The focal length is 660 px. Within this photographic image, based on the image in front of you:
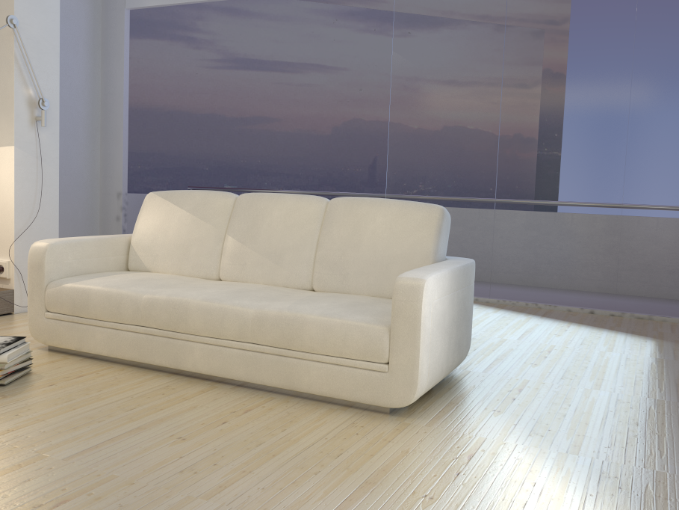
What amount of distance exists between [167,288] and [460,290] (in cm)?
142

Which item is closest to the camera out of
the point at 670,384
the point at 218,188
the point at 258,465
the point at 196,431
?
the point at 258,465

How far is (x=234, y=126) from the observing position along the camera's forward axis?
10.8 meters

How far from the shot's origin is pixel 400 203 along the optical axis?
328cm

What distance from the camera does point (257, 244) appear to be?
3524 mm

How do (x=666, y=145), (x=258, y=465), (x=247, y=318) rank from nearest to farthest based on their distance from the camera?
1. (x=258, y=465)
2. (x=247, y=318)
3. (x=666, y=145)

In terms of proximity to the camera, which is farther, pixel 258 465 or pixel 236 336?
pixel 236 336

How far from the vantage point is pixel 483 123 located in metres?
5.54

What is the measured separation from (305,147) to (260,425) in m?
8.99

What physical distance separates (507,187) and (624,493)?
3.75 meters

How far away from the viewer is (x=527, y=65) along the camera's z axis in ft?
17.6

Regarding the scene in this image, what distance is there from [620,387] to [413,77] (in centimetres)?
349

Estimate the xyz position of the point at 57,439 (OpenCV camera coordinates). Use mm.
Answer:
(-958, 627, 2286)

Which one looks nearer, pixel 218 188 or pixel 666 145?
pixel 666 145

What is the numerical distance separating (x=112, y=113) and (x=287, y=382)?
541 centimetres

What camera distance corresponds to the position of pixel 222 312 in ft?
9.65

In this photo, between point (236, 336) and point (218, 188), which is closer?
point (236, 336)

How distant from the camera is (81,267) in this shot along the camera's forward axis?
3.63 metres

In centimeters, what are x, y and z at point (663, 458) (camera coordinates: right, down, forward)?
(113, 71, 229)

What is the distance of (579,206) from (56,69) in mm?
3995

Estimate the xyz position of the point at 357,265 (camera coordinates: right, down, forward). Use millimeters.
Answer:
(89, 49, 3256)

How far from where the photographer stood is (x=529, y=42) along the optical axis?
5.33 m

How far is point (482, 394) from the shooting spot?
2.97 metres
